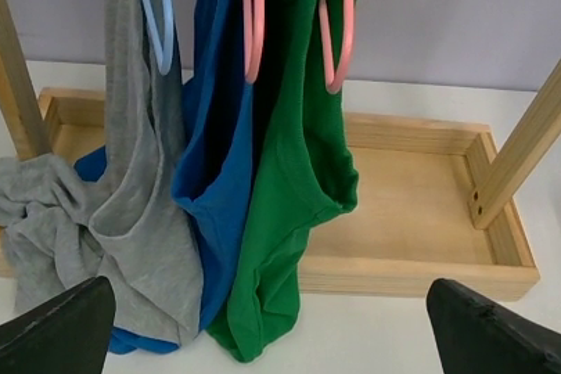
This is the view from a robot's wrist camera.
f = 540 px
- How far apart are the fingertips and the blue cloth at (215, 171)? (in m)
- Distance is 0.242 metres.
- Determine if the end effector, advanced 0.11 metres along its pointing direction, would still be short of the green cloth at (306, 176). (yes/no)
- yes
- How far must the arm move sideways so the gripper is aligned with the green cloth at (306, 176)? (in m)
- 0.016 metres to the right.
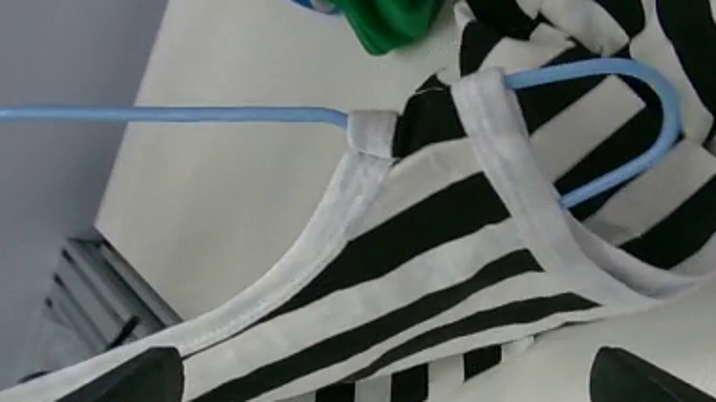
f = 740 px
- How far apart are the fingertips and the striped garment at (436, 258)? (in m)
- Distance is 0.074 metres.
